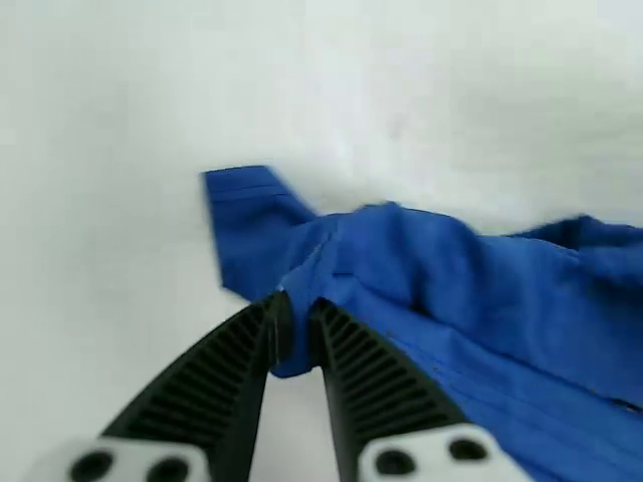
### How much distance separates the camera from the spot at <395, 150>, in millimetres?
The spot at <395, 150> is at a depth of 230 millimetres.

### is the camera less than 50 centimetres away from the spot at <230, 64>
Yes.

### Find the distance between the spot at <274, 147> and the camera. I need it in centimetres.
The estimated depth of the spot at <274, 147> from the camera is 24.6 centimetres.

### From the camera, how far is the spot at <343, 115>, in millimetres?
From the viewpoint of this photo, the spot at <343, 115> is 234 millimetres away.

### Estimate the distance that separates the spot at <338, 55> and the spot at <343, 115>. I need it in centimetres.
The Euclidean distance from the spot at <338, 55> to the spot at <343, 115> measures 3.0 centimetres.

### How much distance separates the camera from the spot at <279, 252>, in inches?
From the viewpoint of this photo, the spot at <279, 252> is 9.2 inches away.

